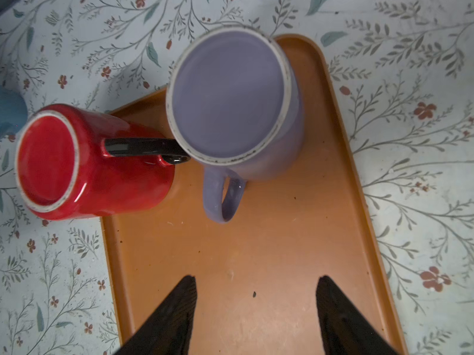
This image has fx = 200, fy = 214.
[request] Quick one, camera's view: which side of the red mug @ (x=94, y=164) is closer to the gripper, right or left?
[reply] right
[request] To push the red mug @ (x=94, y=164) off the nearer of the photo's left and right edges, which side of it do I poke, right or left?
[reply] right
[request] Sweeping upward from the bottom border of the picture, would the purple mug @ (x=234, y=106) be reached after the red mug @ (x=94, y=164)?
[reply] yes
